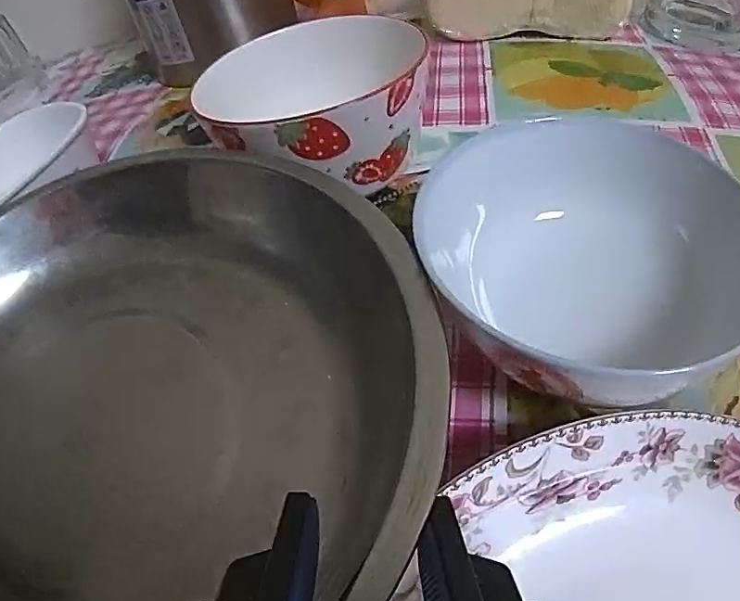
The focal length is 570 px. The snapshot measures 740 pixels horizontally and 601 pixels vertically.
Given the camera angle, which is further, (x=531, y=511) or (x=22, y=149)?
(x=22, y=149)

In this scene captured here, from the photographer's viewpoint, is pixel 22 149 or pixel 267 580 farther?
pixel 22 149

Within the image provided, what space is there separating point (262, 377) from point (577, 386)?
0.307 ft

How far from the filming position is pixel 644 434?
0.457ft

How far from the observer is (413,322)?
0.138m

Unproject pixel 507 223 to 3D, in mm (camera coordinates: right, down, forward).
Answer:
(47, -27, 191)

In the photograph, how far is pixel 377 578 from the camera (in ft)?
0.321

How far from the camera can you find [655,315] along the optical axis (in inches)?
7.06

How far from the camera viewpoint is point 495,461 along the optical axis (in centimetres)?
13.7

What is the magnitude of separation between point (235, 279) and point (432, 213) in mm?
74

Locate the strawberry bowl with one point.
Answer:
(316,102)

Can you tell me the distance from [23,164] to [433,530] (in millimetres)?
337

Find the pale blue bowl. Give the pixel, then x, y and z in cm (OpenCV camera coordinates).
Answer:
(599,255), at (8.3, -1.8, 19.6)

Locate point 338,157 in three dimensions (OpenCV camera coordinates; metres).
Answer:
(-0.013, -0.059, 0.227)

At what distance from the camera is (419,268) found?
0.150 m

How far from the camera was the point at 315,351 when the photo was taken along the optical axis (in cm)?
17.2

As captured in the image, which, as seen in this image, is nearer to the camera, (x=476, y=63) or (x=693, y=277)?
(x=693, y=277)

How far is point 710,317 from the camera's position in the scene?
0.162 meters

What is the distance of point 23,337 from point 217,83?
151 mm
